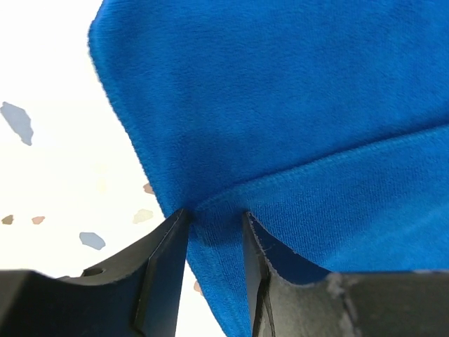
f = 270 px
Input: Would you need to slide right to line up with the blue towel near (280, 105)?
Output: Yes.
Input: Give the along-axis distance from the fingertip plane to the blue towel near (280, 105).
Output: 3.0 cm.
